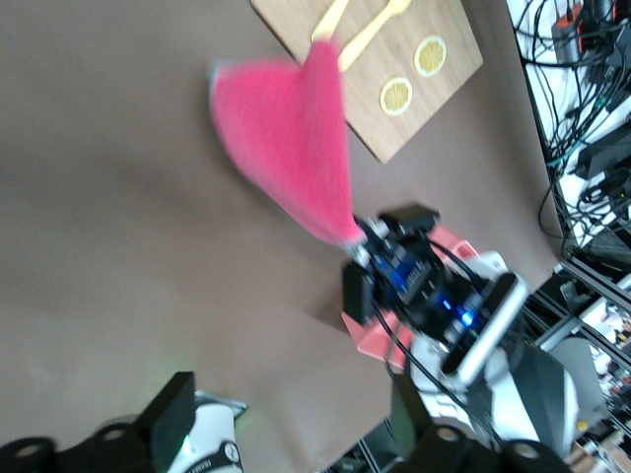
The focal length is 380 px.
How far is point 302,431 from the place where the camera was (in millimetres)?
1185

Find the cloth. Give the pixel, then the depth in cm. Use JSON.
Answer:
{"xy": [285, 147], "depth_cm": 36.1}

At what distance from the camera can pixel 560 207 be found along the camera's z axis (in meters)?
1.080

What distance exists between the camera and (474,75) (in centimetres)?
68.6

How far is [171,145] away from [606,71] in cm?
91.4

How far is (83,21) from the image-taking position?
16.19 inches

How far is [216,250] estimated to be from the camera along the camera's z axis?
0.659m

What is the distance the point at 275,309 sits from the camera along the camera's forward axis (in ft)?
2.662

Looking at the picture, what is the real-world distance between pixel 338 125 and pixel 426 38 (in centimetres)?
39.4

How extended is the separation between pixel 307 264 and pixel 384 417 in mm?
904

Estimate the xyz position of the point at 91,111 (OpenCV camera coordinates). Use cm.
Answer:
(-27.8, -15.8, 46.3)

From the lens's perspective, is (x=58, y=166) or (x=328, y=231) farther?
(x=58, y=166)

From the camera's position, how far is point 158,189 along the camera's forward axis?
0.554m

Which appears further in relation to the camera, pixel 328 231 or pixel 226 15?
pixel 226 15

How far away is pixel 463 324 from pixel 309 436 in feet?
3.522

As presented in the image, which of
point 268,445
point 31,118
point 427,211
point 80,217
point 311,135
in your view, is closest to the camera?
point 311,135

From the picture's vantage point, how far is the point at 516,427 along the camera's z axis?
304mm

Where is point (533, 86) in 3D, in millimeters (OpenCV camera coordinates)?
(433, -311, 761)
